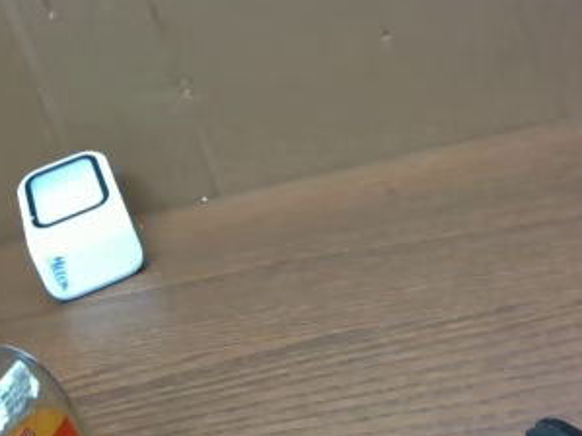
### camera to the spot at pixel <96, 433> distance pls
14.9 inches

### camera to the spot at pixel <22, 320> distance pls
20.7 inches

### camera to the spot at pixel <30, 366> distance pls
9.0 inches

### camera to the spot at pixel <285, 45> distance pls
22.8 inches

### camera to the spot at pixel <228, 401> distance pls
14.8 inches

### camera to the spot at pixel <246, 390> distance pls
15.0 inches

